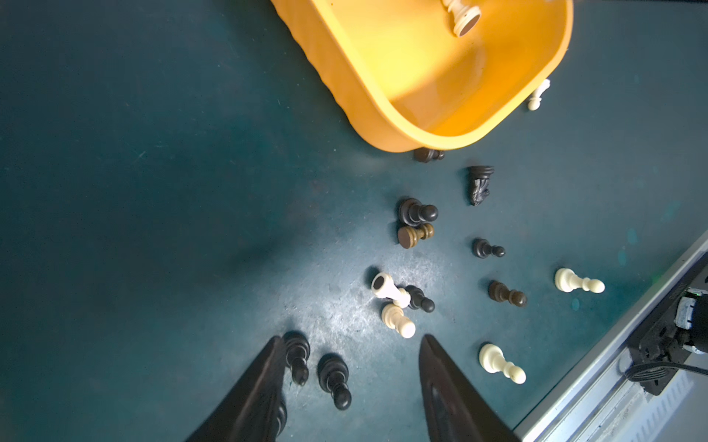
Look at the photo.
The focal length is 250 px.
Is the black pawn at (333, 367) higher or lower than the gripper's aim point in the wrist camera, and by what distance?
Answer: It's 7.2 centimeters down.
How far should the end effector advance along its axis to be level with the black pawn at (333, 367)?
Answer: 4.3 centimeters in the pointing direction.
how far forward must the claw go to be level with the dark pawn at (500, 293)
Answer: About 9.6 centimeters, forward only.
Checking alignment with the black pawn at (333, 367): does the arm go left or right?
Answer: Left, I think.
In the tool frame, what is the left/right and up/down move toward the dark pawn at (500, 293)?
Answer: It's 12.6 centimeters right and 6.2 centimeters down.
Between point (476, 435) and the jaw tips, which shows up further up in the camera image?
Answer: The jaw tips are further up in the camera image.
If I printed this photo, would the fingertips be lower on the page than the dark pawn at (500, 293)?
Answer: Yes.
